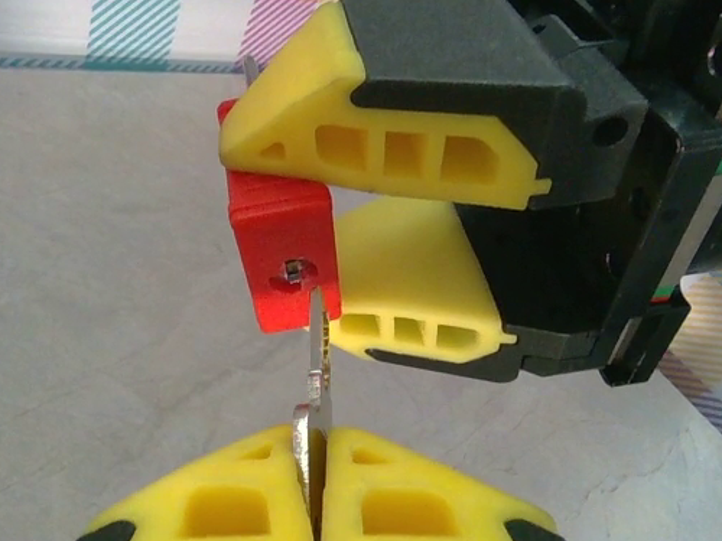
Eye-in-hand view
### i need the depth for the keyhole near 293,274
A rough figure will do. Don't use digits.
twelve centimetres

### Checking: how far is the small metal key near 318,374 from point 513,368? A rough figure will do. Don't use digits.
seven centimetres

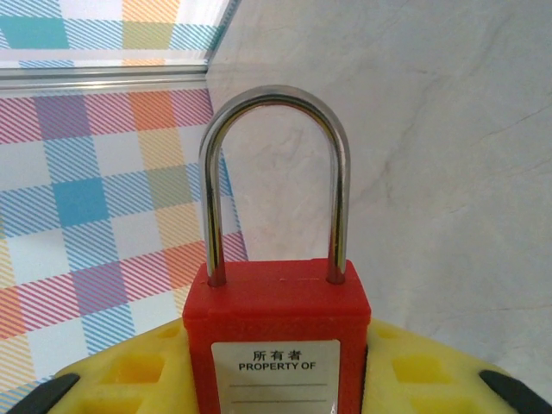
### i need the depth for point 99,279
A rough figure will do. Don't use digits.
sixty-seven centimetres

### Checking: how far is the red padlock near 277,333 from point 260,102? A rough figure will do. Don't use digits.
five centimetres

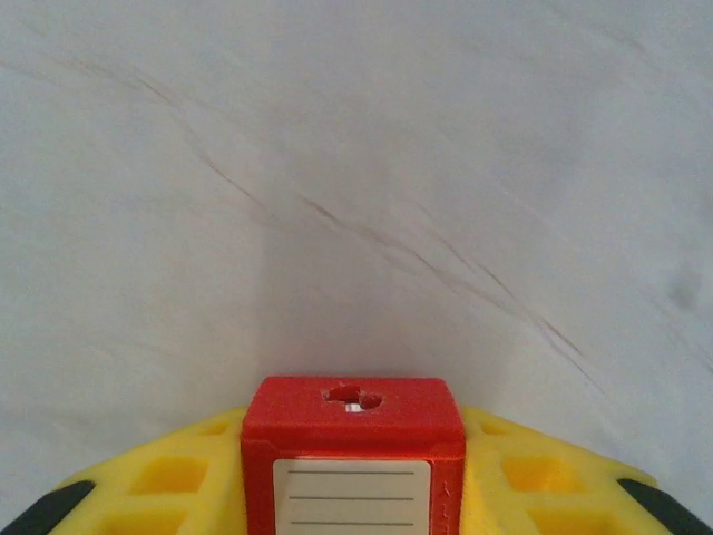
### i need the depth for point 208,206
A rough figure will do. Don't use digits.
nine centimetres

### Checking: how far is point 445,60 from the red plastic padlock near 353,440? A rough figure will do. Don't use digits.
seven centimetres

